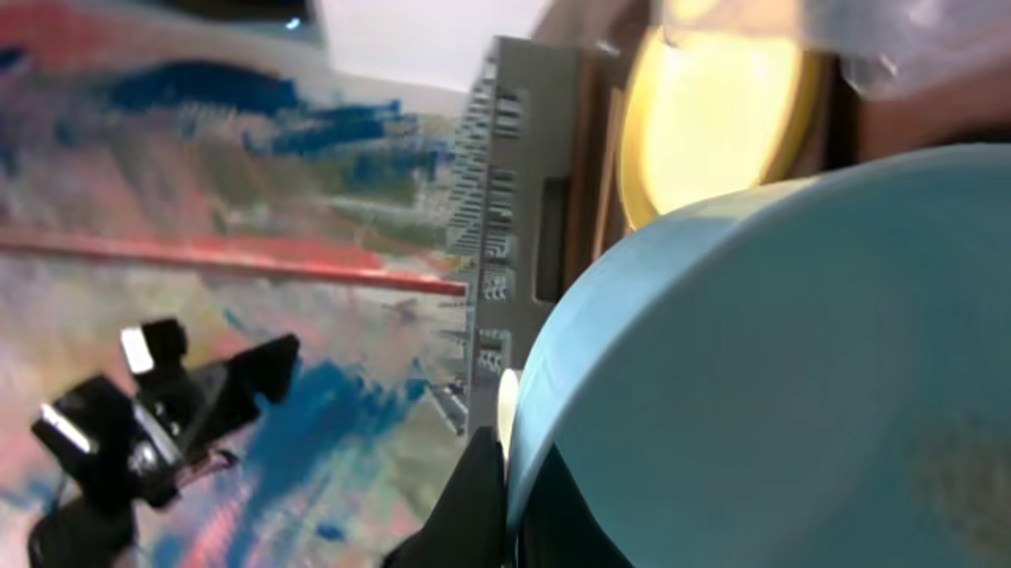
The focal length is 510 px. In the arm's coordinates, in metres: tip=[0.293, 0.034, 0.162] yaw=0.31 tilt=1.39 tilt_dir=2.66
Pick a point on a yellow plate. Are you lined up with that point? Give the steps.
Yellow plate: at (724, 89)
Spot straight below the gripper: (892, 470)
Error right in the image ~ -0.115 m
Error up in the image ~ 0.220 m
Image right, in the arm's axes = (cos(yaw), sin(yaw)) = (cos(0.31), sin(0.31)) = (0.952, 0.305)
Image up, in the arm's axes = (-sin(yaw), cos(yaw)) = (-0.305, 0.952)
Move = error right * image right + error up * image up = -0.115 * (0.952, 0.305) + 0.220 * (-0.305, 0.952) = (-0.177, 0.174) m
Target = tip + move = (0.293, 0.034) + (-0.177, 0.174) = (0.116, 0.208) m
Length of the move = sqrt((-0.177)**2 + 0.174**2) = 0.248 m
Lined up (within 0.02 m)? 0.248 >= 0.02, so no
